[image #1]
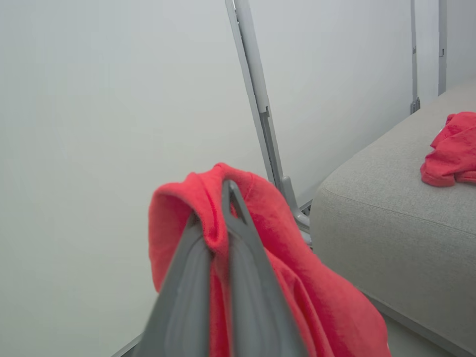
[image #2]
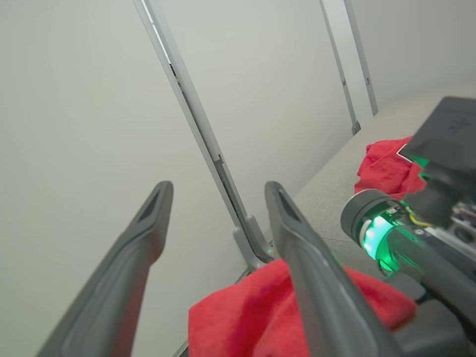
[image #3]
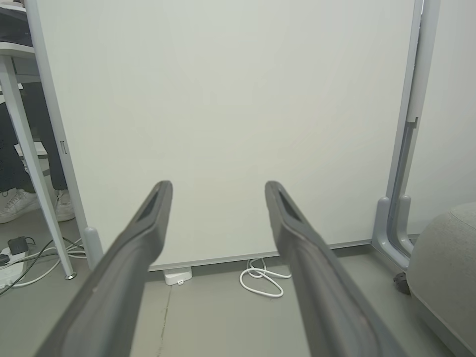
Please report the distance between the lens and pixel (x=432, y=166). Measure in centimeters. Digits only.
82.6
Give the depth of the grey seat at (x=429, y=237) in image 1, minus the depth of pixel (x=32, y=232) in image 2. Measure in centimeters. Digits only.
-8.7
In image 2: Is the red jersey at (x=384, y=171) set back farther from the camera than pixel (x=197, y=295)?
No
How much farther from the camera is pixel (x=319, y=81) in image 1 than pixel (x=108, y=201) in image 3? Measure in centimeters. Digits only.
19.4
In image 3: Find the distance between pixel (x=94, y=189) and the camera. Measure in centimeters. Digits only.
68.0
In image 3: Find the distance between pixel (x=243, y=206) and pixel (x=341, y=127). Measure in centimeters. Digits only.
37.9
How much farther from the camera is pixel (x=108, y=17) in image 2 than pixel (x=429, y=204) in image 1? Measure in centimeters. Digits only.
16.9
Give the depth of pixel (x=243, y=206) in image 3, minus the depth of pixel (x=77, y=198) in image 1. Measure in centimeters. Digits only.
26.6
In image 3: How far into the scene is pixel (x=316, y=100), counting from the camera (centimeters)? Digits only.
68.7
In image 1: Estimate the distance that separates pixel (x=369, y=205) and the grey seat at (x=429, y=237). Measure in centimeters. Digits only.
11.1
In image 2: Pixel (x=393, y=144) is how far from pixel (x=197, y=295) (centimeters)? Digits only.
67.8
